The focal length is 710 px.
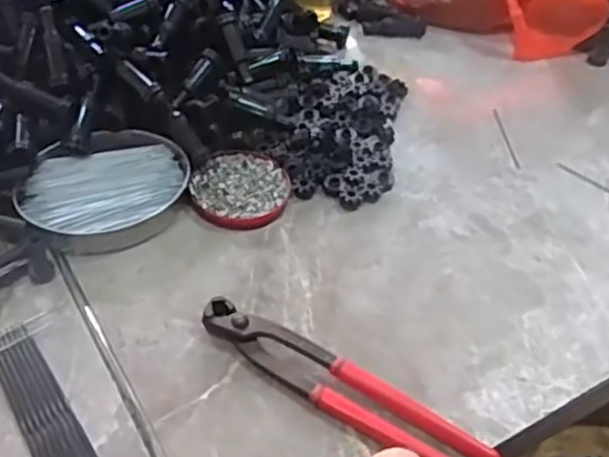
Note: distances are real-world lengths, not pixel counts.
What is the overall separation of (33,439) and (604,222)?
467 mm

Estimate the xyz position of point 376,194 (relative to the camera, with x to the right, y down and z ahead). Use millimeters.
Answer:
(57, -28, 589)

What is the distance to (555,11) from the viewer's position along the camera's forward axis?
77.1 centimetres

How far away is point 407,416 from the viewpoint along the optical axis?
0.452 metres

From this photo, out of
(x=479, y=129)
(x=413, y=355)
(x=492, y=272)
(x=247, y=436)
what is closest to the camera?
(x=247, y=436)

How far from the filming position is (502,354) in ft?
1.650

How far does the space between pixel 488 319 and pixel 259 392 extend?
0.580 feet

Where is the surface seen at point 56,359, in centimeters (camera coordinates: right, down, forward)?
(-16.3, 8.6, 45.5)

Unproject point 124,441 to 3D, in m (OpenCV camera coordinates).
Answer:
(-0.109, 0.129, 0.423)

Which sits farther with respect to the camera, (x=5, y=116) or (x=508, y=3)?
(x=508, y=3)

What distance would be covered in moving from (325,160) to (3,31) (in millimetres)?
292

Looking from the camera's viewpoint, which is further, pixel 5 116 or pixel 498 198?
pixel 498 198

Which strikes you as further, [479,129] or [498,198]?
[479,129]

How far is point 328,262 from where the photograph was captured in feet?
1.784

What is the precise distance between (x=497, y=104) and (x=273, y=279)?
320mm

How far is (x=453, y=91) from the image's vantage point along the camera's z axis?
719 millimetres

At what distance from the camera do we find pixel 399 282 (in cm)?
53.9

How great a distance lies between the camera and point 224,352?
473 mm

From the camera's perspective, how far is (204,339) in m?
0.478

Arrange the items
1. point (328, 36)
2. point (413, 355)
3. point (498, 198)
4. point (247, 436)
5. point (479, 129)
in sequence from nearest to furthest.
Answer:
point (247, 436) < point (413, 355) < point (498, 198) < point (479, 129) < point (328, 36)

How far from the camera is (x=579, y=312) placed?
0.536 meters

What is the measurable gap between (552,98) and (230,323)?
0.436 m

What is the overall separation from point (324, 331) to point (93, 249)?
0.598 ft
